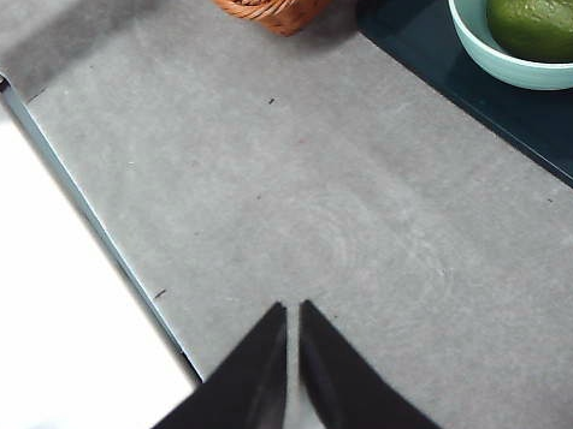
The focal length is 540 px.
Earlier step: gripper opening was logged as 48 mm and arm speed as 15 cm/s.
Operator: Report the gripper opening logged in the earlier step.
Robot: The gripper opening was logged as 48 mm.
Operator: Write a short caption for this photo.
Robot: Grey tabletop with a bowl, tray and basket
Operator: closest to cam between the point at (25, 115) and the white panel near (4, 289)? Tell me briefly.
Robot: Pretty sure it's the white panel near (4, 289).
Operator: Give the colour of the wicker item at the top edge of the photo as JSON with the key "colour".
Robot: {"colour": "orange-brown"}
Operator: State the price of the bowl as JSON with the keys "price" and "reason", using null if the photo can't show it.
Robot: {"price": null, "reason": "The price can't be told from the photo."}
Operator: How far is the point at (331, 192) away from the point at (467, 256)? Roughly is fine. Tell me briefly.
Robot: About 9 cm, straight-line.
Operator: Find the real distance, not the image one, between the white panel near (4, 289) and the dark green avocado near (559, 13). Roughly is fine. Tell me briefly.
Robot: About 40 cm, straight-line.
